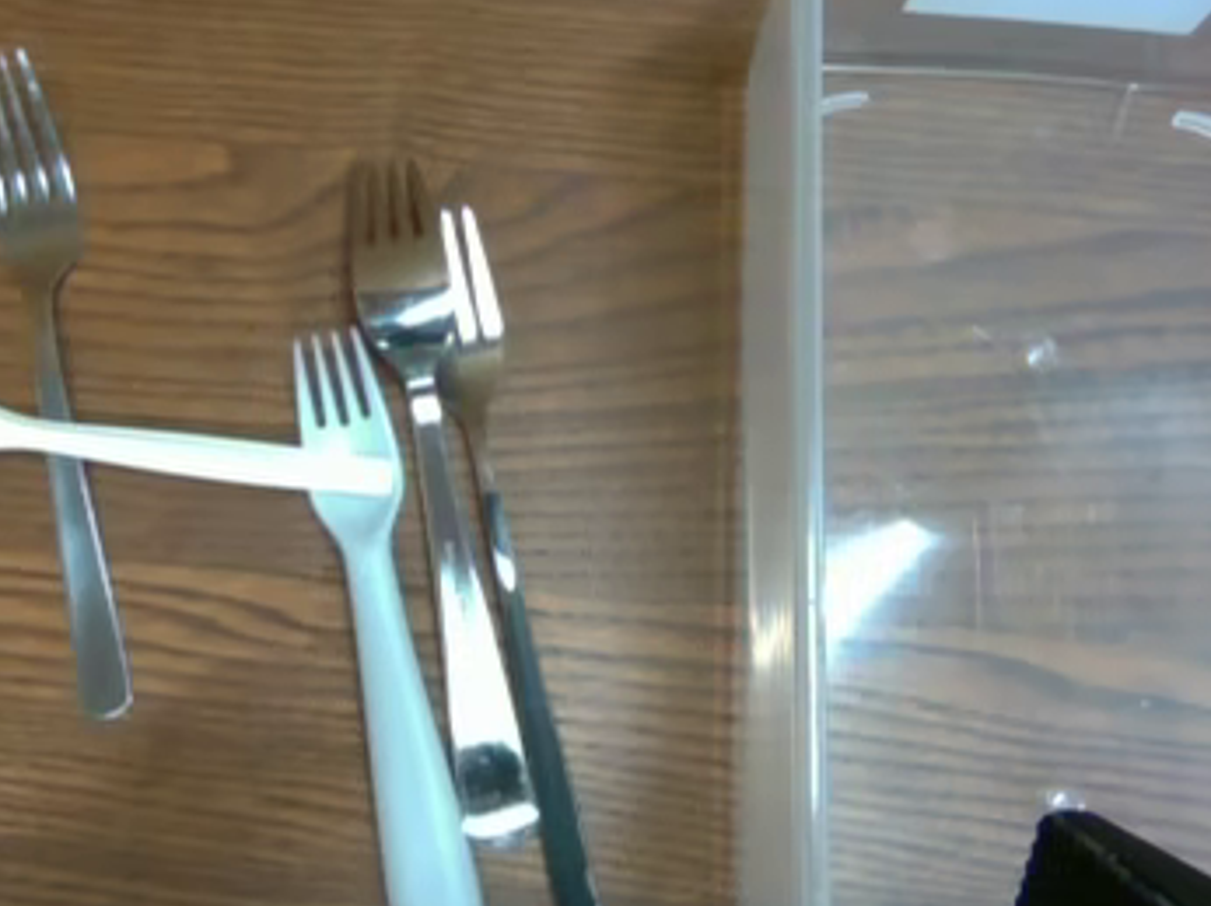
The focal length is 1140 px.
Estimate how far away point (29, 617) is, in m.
0.297
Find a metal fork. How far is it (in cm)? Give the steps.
Position in the image: (404, 288)
Edges: (378, 168), (520, 839)
Size in the image = √((520 - 378)² + (839 - 168)²) = 686 px
Physical size ≈ 18.6 cm
Distance = focal length · physical size / size in the image = 1140 · 18.6 / 686 = 30.9 cm
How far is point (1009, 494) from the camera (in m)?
0.305
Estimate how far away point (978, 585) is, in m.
0.299
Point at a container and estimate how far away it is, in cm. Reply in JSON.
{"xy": [1163, 106], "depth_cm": 33.2}
